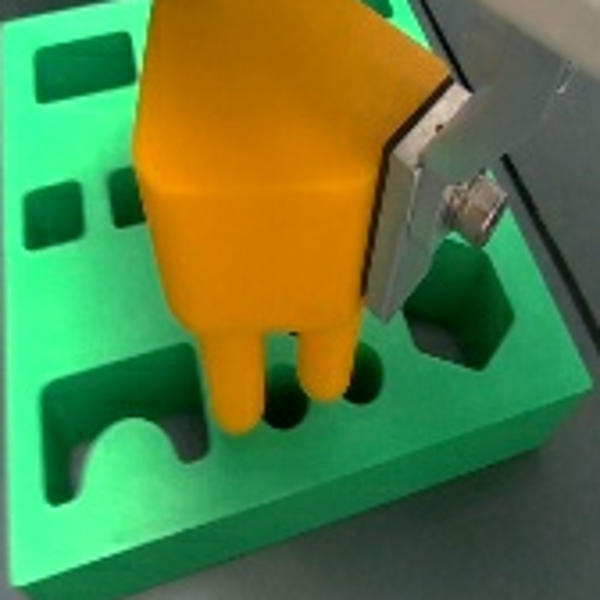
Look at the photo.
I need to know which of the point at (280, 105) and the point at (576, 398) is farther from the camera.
point at (576, 398)
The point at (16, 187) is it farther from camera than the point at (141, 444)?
Yes
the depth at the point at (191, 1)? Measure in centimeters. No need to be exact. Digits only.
14
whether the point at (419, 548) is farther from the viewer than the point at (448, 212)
Yes
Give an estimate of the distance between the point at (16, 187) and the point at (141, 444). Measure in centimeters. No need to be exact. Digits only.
12
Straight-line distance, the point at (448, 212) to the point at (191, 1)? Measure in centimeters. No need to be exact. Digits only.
8
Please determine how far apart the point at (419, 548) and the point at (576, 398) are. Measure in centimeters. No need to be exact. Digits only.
8
